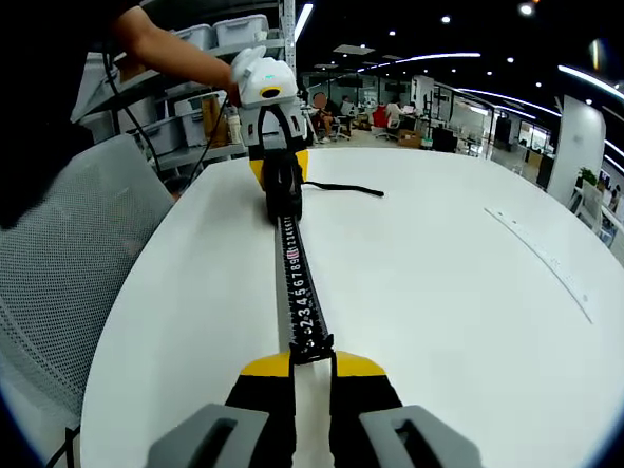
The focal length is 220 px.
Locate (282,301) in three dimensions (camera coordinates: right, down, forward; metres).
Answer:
(-0.025, 0.057, 0.182)

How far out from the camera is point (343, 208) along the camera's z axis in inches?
12.56

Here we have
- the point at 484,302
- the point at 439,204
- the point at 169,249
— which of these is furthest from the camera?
the point at 439,204

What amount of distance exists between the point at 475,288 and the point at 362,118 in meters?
5.907

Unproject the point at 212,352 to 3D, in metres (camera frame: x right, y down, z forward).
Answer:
(-0.075, 0.088, 0.139)

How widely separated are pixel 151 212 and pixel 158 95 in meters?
2.550

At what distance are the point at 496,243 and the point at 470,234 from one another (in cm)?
4.6

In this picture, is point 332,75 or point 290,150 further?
point 332,75

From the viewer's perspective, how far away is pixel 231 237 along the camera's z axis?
0.266 meters

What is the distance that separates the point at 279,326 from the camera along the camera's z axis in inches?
6.33

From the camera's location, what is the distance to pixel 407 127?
4.225m

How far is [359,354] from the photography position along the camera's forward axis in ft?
0.453

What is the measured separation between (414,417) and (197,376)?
0.144 metres

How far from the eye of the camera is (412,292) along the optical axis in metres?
0.183

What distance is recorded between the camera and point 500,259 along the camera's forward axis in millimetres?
211

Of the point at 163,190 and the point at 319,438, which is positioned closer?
the point at 319,438

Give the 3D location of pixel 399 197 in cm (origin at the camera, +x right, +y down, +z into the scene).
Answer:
(14.7, -6.4, 35.2)

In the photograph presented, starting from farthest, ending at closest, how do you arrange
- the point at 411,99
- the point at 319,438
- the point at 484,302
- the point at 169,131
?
the point at 411,99 > the point at 169,131 > the point at 484,302 > the point at 319,438

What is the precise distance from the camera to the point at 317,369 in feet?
0.427

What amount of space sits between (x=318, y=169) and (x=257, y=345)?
1.324 ft

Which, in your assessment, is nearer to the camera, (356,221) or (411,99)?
(356,221)

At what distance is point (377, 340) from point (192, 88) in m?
2.476

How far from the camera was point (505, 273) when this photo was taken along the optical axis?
7.45 inches
